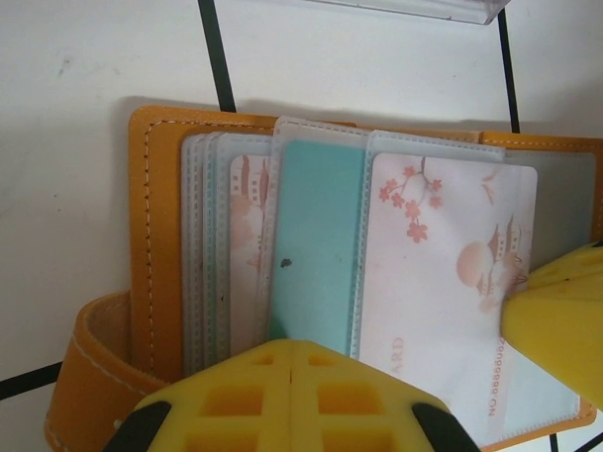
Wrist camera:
The turquoise card at (321, 174) has a depth from the camera of 93mm.
The white blossom-print card at (451, 222) has a depth from the camera of 106mm.
The sideways correction needed to align the end effector with the white blossom-print card at (451, 222) is 43mm to the right.
Pointing the fingers straight at the turquoise card at (321, 174) calls for a shift of 7mm to the right and 40mm up.
To point right at the white blossom-print card at (451, 222), the image-frame shift for the gripper is up.
